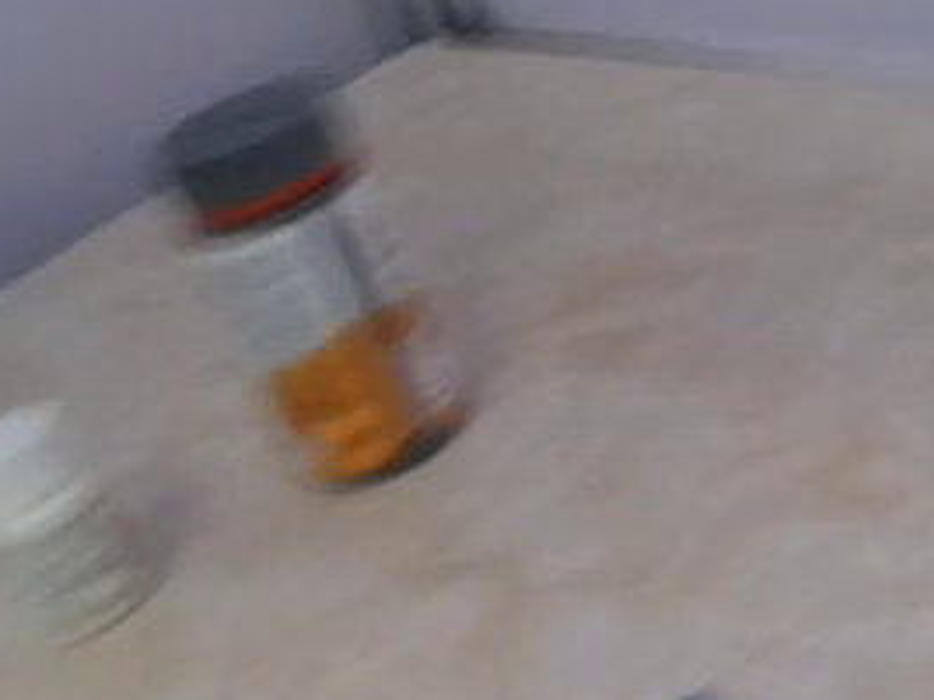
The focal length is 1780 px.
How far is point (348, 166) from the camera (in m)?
0.475
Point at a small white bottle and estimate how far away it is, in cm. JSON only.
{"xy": [43, 512], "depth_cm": 46.8}
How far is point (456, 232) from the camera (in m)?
0.645
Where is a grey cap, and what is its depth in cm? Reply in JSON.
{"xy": [260, 145], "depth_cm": 45.2}
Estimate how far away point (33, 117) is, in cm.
78.0
